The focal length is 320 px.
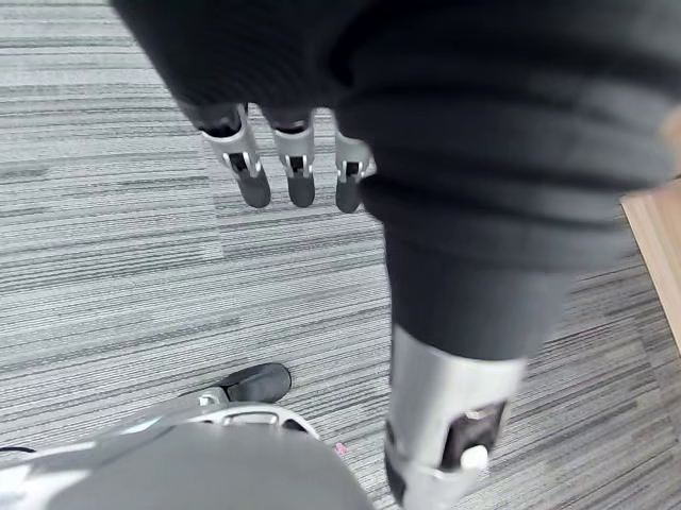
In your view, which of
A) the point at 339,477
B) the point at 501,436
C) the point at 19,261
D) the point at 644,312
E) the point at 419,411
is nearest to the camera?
the point at 419,411

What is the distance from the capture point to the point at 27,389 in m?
0.483

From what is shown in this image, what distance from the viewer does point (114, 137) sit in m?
0.587

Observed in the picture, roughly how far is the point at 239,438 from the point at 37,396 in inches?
22.17

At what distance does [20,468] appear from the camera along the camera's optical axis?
0.357ft

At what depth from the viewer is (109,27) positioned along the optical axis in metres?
0.624

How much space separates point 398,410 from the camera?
0.225ft

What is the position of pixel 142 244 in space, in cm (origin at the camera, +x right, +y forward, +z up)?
(-36.1, 56.3, 3.2)

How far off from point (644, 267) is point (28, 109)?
1.456m

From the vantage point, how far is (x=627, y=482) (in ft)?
2.382

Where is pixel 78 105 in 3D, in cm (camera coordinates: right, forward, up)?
(-49.0, 58.1, 28.6)

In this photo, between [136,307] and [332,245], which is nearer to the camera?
[136,307]

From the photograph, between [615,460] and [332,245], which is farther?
[615,460]

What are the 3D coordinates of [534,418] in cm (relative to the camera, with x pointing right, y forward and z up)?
(40.7, 70.0, -33.9)

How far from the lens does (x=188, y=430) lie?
0.456ft

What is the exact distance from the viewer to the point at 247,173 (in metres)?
0.141

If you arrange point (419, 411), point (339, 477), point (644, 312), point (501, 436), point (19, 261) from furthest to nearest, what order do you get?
point (644, 312), point (501, 436), point (19, 261), point (339, 477), point (419, 411)

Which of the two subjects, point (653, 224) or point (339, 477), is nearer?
point (339, 477)

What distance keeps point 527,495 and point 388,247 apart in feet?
2.779

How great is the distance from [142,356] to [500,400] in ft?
2.003

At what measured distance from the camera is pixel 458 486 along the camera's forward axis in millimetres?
71

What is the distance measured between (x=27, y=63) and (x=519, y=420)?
46.83 inches

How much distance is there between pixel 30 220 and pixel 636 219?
1401mm
